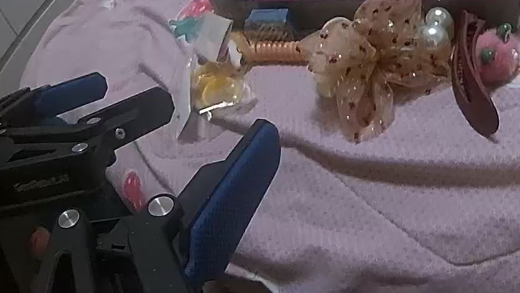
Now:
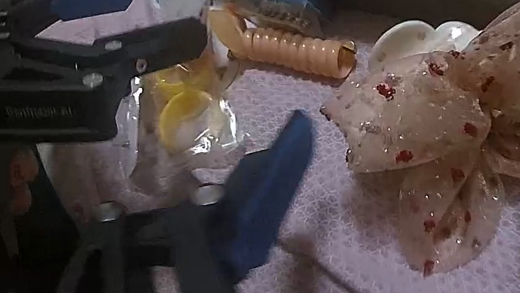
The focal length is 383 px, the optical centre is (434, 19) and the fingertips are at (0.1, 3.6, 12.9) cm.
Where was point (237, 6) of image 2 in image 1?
[245, 31]
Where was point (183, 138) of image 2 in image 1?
[217, 102]
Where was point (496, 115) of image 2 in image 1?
[381, 53]
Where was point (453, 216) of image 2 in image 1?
[367, 109]
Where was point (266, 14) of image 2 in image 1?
[263, 31]
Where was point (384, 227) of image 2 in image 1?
[333, 124]
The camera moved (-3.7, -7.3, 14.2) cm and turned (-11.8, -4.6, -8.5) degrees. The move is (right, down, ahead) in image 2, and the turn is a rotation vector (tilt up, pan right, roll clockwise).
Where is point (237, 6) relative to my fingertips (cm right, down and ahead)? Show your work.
In image 1: (245, 31)
Lens distortion: significant, but it mostly cancels in the depth
With the camera's turn undone = (245, 31) rotated by (11.8, 4.6, 8.5) degrees = (284, -73)
Disparity in y = -73 - 6 = -79 px
Pixels from centre = -73 - 19 = -92 px
Depth = (focal length * move down - pixels from centre * move ahead) / disparity = (383 * (-7.3) - (-92) * 14.2) / (-79) = (-2795.9 - (-1306.4)) / (-79) = -1489.5 / (-79) = 18.9 cm
Right of the camera ≈ -10.7 cm
Down from the camera ≈ -0.7 cm
From the fingertips = (right, down, depth) - fingertips = (-10.7, -0.7, 18.9) - (0.1, 3.6, 12.9) = (-10.8, -4.3, 6.0) cm
Between the fingers? no
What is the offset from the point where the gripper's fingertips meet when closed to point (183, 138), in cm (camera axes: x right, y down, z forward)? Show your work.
In image 1: (217, 102)
Lens distortion: too large to triangulate
Depth by eye ≈ 15.1 cm
Right of the camera ≈ -12.3 cm
Down from the camera ≈ 5.8 cm
From the fingertips = (right, down, depth) - fingertips = (-12.3, 5.8, 15.1) - (0.1, 3.6, 12.9) = (-12.4, 2.2, 2.2) cm
Between the fingers? no
